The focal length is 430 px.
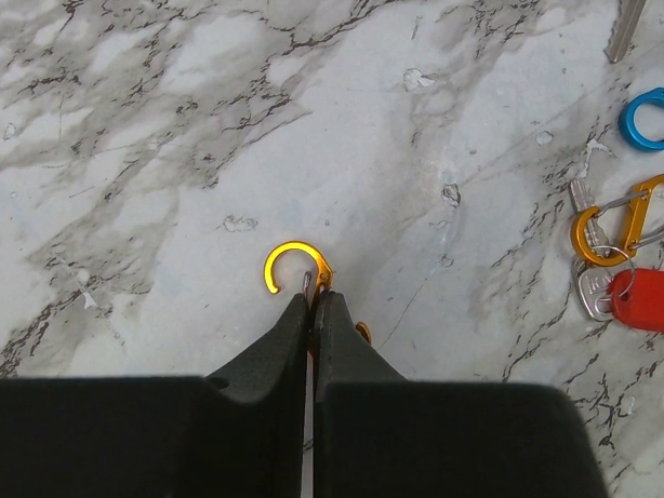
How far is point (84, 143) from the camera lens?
158 mm

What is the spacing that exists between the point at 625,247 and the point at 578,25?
3.42 inches

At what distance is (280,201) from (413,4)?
0.09m

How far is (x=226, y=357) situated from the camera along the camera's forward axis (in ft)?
0.50

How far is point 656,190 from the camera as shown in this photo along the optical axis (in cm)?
15.6

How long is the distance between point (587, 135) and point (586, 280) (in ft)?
0.18

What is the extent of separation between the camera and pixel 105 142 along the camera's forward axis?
158mm

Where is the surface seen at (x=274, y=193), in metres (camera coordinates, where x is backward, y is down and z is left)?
(-0.157, -0.020, 0.021)

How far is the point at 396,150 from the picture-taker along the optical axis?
0.16m

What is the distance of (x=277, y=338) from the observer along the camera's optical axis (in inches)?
3.91

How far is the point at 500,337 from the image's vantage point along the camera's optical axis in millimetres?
153

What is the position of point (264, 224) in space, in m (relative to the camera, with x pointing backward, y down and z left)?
(-0.156, -0.009, 0.025)

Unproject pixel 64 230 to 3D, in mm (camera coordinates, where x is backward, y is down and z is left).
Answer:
(-156, -7, 99)

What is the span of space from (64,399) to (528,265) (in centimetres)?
15.4

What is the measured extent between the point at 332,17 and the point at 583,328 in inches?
5.89

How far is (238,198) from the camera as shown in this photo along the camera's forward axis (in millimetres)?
157

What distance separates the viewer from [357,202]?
0.16 m

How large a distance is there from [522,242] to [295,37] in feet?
0.38
